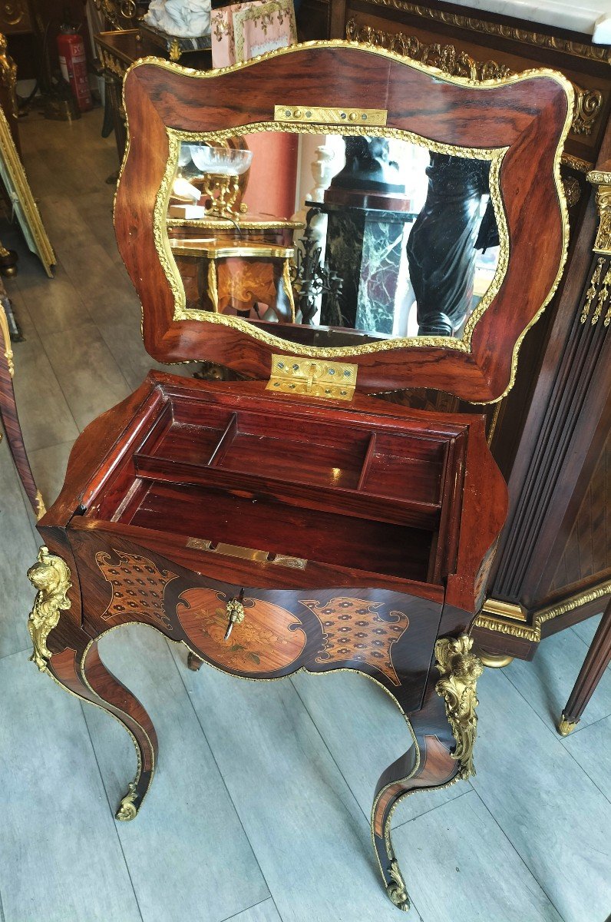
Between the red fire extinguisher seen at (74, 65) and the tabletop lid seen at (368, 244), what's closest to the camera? The nearer one is the tabletop lid.
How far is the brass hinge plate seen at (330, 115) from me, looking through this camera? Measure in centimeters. 125.4 centimeters, roughly.
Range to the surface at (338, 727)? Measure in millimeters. That's 1786 millimeters.
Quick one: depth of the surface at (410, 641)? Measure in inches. Roughly 47.1 inches.
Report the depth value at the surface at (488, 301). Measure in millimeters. It's 1308 millimeters away.
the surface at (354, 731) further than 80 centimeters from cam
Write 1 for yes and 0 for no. 1
